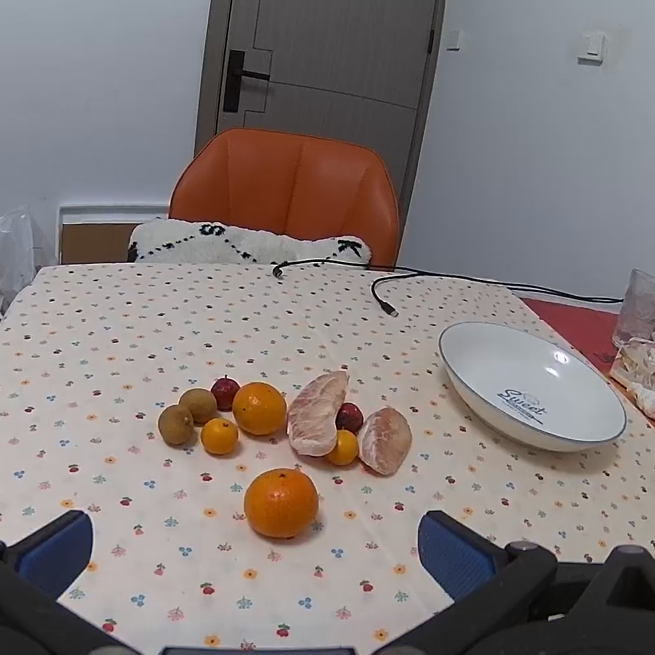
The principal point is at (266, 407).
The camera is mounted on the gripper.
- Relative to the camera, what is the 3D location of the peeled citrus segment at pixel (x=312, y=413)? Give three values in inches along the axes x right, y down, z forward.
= (1.5, 0.4, 13.9)
